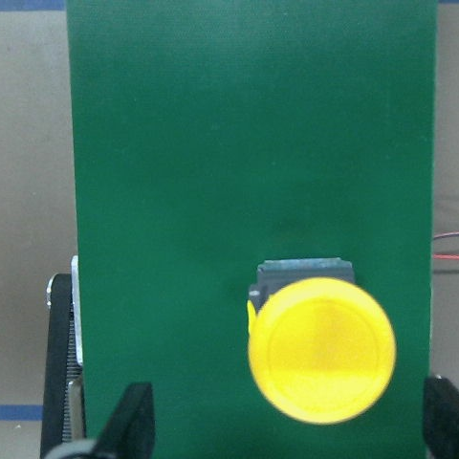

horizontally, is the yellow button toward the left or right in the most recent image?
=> right
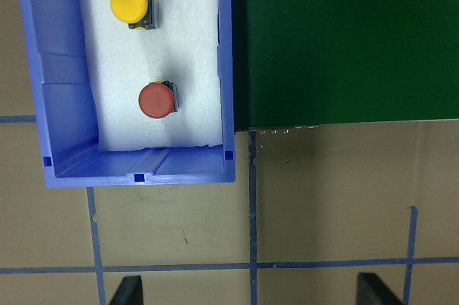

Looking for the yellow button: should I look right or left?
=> left
